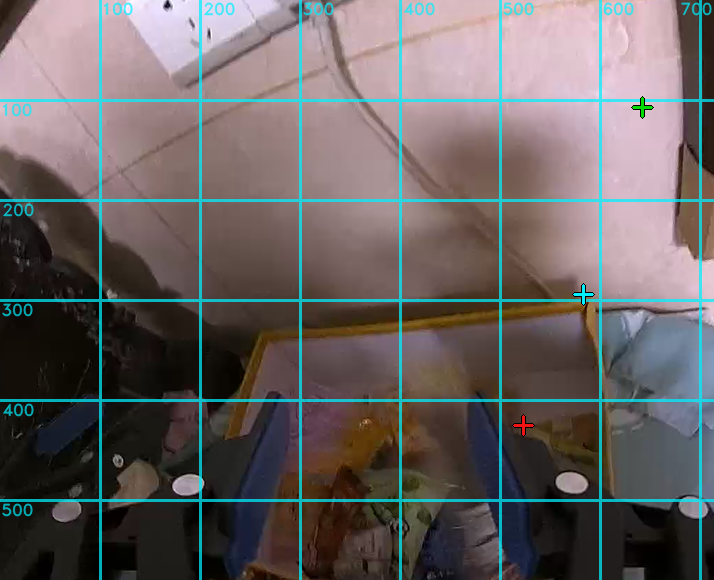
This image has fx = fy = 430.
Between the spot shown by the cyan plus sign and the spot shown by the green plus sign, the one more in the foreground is the spot shown by the green plus sign.
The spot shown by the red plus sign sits 14.6 inches from the camera.
